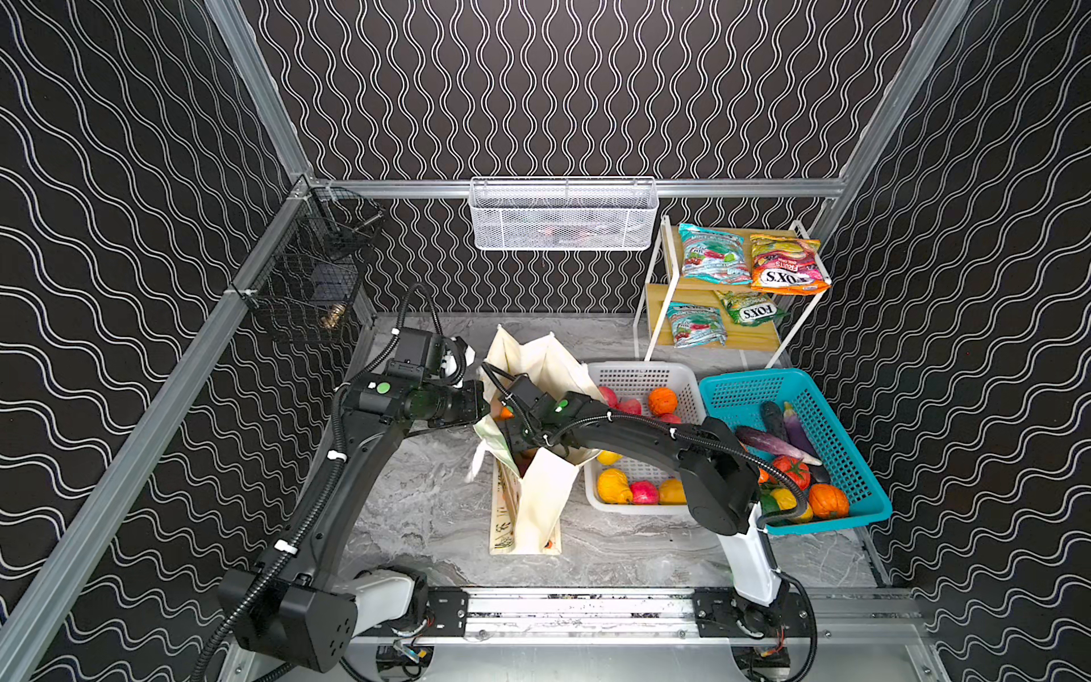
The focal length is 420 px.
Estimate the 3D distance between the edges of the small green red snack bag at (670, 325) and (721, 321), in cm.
11.3
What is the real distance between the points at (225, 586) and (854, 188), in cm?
125.1
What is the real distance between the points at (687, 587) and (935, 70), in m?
1.027
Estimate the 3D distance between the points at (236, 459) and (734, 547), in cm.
82.6
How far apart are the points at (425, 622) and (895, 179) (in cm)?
120.7
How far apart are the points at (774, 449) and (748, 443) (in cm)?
5.3
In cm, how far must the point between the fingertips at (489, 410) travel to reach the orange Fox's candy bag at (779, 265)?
61.0
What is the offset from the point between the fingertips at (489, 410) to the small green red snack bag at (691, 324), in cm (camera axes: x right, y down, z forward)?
42.1, -16.7, 17.5
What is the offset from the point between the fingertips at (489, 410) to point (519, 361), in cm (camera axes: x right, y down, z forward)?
4.8, -8.7, 7.9
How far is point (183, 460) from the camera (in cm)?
63.4
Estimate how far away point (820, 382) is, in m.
1.033
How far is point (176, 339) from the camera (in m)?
0.620
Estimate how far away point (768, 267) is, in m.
0.807
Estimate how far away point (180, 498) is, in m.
0.630
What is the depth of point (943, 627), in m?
0.718
